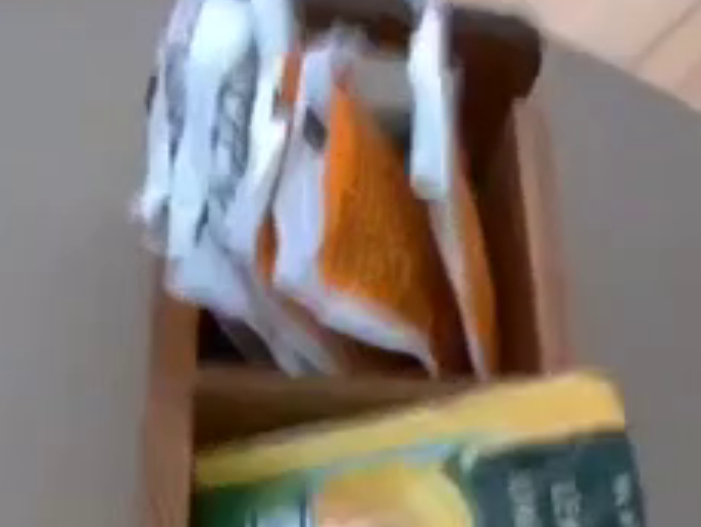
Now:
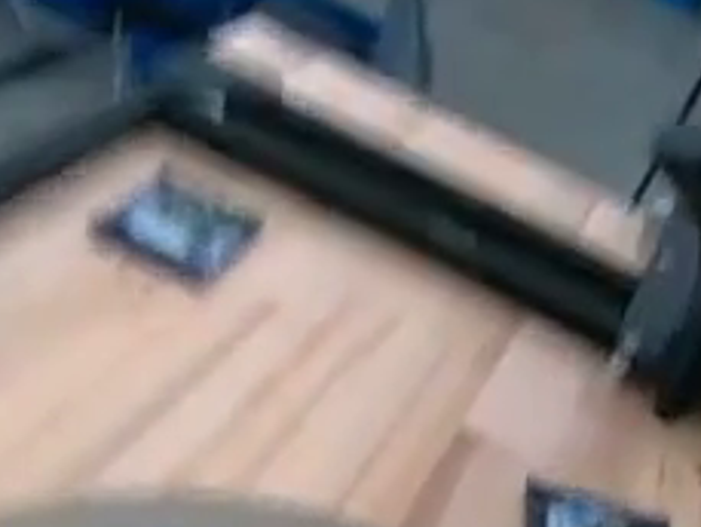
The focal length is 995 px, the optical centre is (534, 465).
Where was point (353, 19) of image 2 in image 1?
out of view
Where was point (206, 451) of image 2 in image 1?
out of view
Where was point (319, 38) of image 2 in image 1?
out of view
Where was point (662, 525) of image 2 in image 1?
out of view
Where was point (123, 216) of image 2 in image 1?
out of view
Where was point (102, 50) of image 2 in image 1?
out of view
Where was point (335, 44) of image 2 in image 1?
out of view
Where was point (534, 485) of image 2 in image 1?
out of view
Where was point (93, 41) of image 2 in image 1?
out of view
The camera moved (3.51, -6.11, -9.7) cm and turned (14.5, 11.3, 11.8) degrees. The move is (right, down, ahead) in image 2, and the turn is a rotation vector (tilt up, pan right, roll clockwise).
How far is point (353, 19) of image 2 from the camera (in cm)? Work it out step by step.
Match in image 1: out of view, so can't triangulate
Depth ≈ 233.8 cm
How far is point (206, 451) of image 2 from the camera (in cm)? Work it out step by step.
Match in image 1: out of view, so can't triangulate
Depth ≈ 42.4 cm
